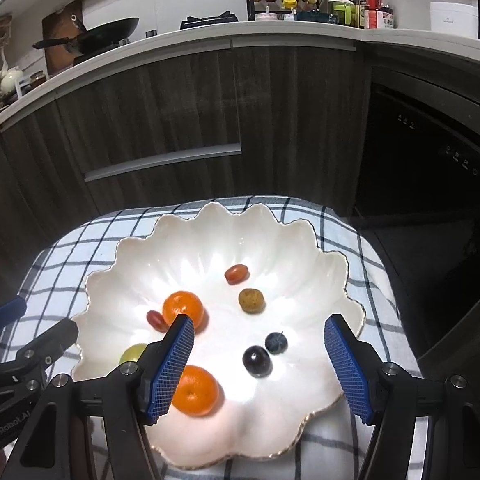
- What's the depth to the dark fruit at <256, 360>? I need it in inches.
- Approximately 8.3 inches.
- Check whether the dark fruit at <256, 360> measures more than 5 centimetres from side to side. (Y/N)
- N.
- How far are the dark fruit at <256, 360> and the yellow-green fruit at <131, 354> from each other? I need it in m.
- 0.114 metres
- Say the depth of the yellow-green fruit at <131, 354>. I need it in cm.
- Maybe 19.3 centimetres.
